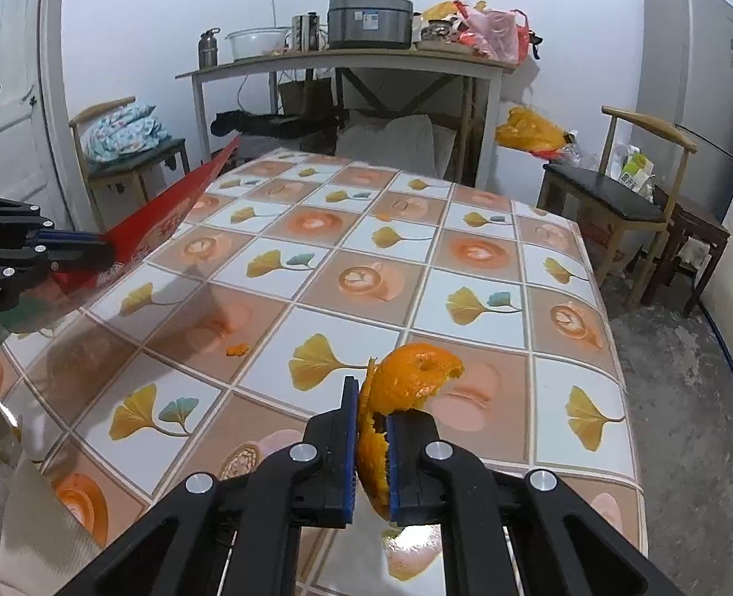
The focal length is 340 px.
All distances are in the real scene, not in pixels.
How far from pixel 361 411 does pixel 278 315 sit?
0.189 metres

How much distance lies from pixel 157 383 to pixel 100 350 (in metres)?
0.082

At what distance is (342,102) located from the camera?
78.06 inches

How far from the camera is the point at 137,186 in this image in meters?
1.091

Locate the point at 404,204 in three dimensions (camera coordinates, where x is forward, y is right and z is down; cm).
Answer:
(47.1, 5.5, -13.5)

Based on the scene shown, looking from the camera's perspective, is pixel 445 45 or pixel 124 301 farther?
pixel 445 45

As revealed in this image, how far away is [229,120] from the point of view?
1232 mm

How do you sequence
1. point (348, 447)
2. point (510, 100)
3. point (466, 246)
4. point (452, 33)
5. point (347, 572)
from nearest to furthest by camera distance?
point (348, 447), point (347, 572), point (466, 246), point (452, 33), point (510, 100)

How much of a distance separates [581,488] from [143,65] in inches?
79.96

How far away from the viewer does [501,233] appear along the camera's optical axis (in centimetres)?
40.4

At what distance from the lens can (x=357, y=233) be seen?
392 millimetres

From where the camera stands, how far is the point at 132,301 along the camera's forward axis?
283 mm

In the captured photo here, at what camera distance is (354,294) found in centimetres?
30.0

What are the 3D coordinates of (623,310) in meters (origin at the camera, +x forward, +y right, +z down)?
(1.031, 0.992, 0.044)

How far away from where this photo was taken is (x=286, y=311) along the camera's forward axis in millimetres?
282

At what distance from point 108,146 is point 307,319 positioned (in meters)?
1.490

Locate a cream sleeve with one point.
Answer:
(35, 535)

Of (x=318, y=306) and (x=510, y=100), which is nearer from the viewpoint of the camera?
(x=318, y=306)
